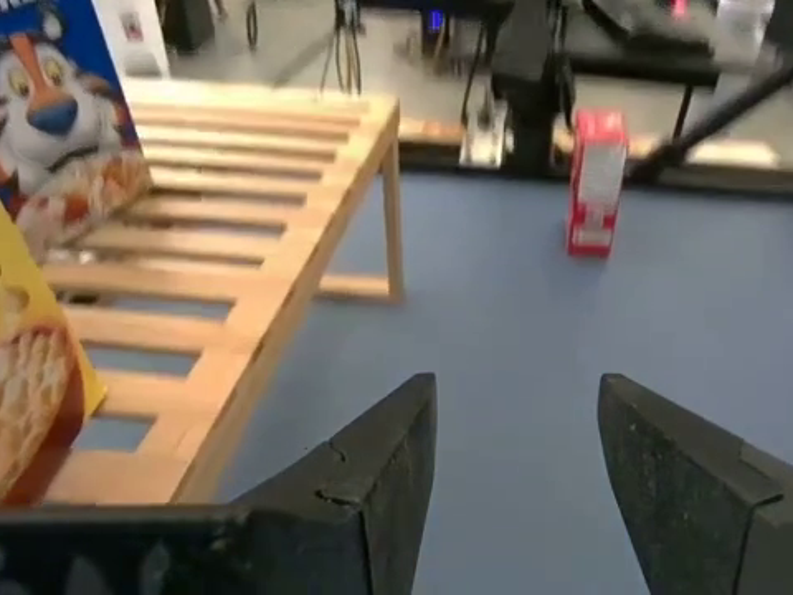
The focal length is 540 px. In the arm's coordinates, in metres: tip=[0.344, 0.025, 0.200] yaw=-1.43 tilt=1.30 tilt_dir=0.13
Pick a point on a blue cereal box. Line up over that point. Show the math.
Blue cereal box: at (27, 75)
Going straight down, the gripper lands: below the image
Error right in the image ≈ -0.168 m
Error up in the image ≈ 0.119 m
Image right, in the arm's axes = (cos(yaw), sin(yaw)) = (cos(-1.43), sin(-1.43)) = (0.140, -0.990)
Image up, in the arm's axes = (-sin(yaw), cos(yaw)) = (0.990, 0.140)
Move = error right × image right + error up × image up = -0.168 × (0.140, -0.990) + 0.119 × (0.990, 0.140) = (0.094, 0.183) m
Goal = tip + move = (0.344, 0.025) + (0.094, 0.183) = (0.438, 0.208) m
Distance to move = √(0.094² + 0.183²) = 0.206 m
Lined up already (within 0.02 m)? 0.206 ≥ 0.02, so no
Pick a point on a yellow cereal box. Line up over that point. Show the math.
Yellow cereal box: at (20, 399)
Going straight down, the gripper lands: below the image
Error right in the image ≈ -0.116 m
Error up in the image ≈ 0.009 m
Image right, in the arm's axes = (cos(yaw), sin(yaw)) = (cos(-1.43), sin(-1.43)) = (0.140, -0.990)
Image up, in the arm's axes = (-sin(yaw), cos(yaw)) = (0.990, 0.140)
Move = error right × image right + error up × image up = -0.116 × (0.140, -0.990) + 0.009 × (0.990, 0.140) = (-0.007, 0.116) m
Goal = tip + move = (0.344, 0.025) + (-0.007, 0.116) = (0.337, 0.141) m
Distance to move = √((-0.007)² + 0.116²) = 0.116 m
Lined up already (within 0.02 m)? 0.116 ≥ 0.02, so no
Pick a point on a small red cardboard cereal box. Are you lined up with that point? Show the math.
Small red cardboard cereal box: at (600, 154)
Going straight down, the gripper lands: below the image
Error right in the image ≈ 0.104 m
Error up in the image ≈ 0.375 m
Image right, in the arm's axes = (cos(yaw), sin(yaw)) = (cos(-1.43), sin(-1.43)) = (0.140, -0.990)
Image up, in the arm's axes = (-sin(yaw), cos(yaw)) = (0.990, 0.140)
Move = error right × image right + error up × image up = 0.104 × (0.140, -0.990) + 0.375 × (0.990, 0.140) = (0.386, -0.050) m
Goal = tip + move = (0.344, 0.025) + (0.386, -0.050) = (0.730, -0.025) m
Distance to move = √(0.386² + (-0.050)²) = 0.389 m
Lined up (within 0.02 m)? 0.389 ≥ 0.02, so no
